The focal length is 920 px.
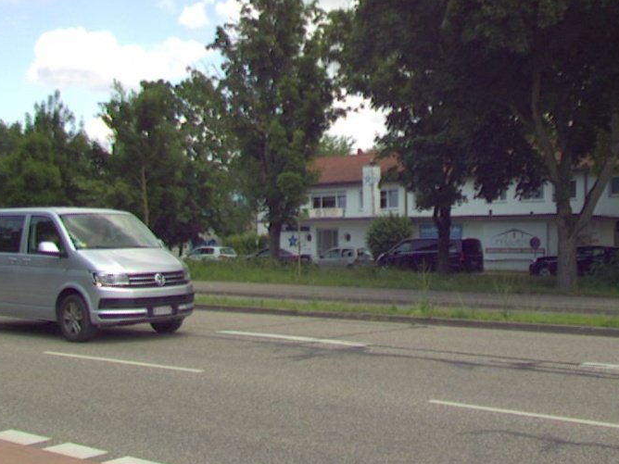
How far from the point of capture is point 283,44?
4575 cm

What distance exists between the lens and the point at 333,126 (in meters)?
44.4

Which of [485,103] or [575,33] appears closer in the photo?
[575,33]

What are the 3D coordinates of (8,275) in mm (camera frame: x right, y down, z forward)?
(-4631, 652, 14268)

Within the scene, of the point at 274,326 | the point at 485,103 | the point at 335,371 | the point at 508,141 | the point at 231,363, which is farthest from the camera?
the point at 508,141

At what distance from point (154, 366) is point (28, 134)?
49942 mm

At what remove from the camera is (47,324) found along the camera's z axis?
13.8 meters

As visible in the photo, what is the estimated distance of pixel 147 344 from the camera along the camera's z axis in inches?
511

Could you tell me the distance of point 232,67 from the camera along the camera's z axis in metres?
45.2

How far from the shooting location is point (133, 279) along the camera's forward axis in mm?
14454

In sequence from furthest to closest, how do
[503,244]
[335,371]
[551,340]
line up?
[503,244], [551,340], [335,371]

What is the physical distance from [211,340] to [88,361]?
267cm

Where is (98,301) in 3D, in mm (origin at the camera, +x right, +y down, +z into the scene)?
(-3183, 1019, 14022)

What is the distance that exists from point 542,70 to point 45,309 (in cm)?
1548

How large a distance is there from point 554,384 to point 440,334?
16.3 ft

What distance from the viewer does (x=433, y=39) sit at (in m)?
25.5

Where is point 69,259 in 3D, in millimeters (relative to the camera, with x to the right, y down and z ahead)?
(-3618, 408, 13994)

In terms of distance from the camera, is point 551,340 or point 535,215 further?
point 535,215

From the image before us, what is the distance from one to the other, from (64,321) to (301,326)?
3983mm

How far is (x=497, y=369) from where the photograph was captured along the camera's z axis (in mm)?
10385

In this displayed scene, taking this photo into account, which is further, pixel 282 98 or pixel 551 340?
pixel 282 98

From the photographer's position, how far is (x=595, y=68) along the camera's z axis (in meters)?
26.2

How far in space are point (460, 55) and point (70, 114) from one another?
4014cm
